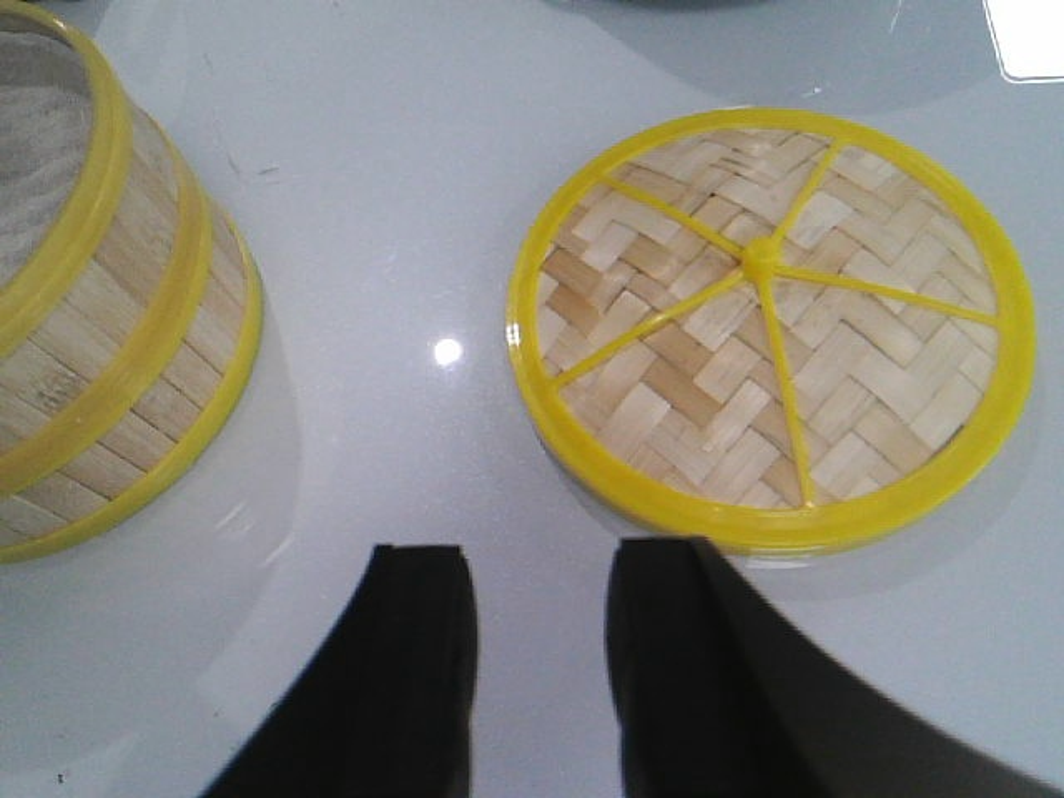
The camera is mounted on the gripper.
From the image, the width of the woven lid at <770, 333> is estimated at 0.217 m.
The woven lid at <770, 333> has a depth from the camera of 0.329 m.
